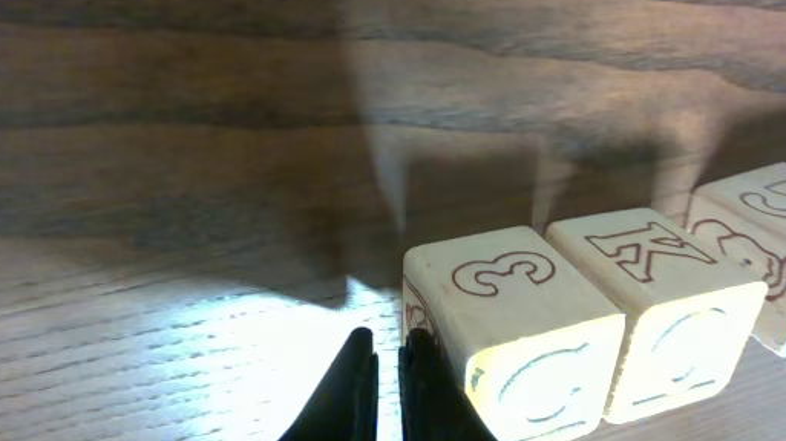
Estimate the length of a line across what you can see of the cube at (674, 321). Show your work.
Actual size ≈ 4.1 cm
Opposite edges: (638, 208), (700, 399)
Size in the image = √((700 - 638)² + (399 - 208)²) = 201 px
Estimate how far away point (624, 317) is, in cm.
8.4
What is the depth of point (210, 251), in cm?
8.8
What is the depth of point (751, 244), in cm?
10.7
